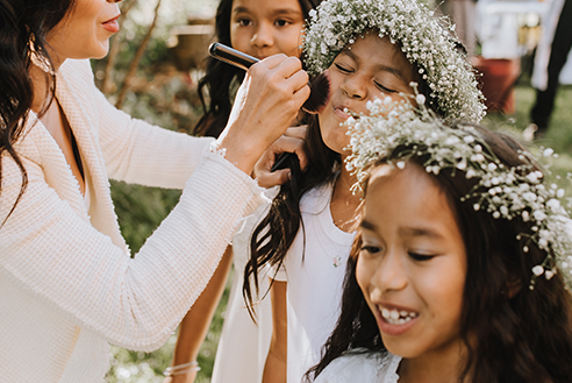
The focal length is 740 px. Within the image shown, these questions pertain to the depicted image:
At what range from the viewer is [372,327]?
5.04 feet

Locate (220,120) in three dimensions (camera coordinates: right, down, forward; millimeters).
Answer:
(-239, -259, 2677)

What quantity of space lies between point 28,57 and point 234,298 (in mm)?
1104

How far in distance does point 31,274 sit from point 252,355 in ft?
3.35

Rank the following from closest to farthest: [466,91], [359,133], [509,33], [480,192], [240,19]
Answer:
1. [480,192]
2. [359,133]
3. [466,91]
4. [240,19]
5. [509,33]

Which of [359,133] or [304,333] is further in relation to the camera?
[304,333]

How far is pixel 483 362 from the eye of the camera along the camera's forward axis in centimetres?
133

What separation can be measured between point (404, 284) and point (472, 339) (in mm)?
206

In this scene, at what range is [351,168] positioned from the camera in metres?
1.64

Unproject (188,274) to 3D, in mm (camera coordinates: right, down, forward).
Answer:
(-187, 158, 1430)

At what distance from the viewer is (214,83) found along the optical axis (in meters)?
2.80

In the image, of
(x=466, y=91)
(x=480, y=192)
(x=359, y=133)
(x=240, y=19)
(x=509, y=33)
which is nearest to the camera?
(x=480, y=192)

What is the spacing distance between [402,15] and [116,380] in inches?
84.5

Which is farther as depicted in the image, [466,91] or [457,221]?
[466,91]

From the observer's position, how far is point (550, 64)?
6.27 m

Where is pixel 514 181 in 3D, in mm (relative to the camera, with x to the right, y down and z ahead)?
(393, -18, 1271)

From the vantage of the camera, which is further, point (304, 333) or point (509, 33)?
point (509, 33)

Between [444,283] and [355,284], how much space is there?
1.16 feet

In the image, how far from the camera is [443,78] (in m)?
1.73

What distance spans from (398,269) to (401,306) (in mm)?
64

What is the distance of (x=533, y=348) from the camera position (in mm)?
1339

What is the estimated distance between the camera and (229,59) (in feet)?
5.53

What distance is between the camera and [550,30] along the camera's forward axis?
653 cm
